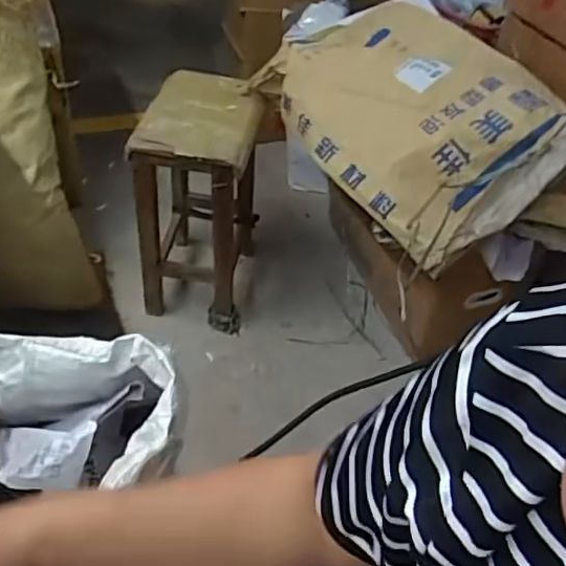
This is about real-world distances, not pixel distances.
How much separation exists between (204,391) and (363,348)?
0.408 m

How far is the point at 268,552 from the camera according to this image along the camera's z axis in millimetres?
408

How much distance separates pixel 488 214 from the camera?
1084 mm

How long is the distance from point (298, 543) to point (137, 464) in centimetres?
20.8

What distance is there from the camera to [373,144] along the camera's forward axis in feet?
3.897

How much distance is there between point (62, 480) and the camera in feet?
1.974

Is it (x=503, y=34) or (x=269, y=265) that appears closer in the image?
(x=503, y=34)

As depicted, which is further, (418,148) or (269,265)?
(269,265)

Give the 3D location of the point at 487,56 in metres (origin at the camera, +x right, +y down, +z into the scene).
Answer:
(0.467, -0.518, 1.349)

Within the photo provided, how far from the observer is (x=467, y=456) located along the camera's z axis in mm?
277

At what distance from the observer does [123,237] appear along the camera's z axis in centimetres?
184.8

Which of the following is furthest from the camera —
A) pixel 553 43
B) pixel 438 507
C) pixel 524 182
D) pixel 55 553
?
pixel 553 43

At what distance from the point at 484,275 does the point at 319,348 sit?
452mm

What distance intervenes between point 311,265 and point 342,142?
26.98 inches

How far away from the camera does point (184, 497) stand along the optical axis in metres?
0.400

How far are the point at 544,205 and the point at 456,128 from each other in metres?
0.233

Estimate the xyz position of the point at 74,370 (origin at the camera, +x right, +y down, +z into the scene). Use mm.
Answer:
(-207, 87, 630)

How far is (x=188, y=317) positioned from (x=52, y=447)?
1.015 meters

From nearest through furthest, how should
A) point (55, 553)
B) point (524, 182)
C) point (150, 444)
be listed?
point (55, 553)
point (150, 444)
point (524, 182)

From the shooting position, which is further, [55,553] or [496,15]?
[496,15]

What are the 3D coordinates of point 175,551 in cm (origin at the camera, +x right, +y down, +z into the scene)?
(-6.5, 16.4, 38.6)

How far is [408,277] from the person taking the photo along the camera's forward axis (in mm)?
1169

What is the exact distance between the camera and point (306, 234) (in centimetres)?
193.5
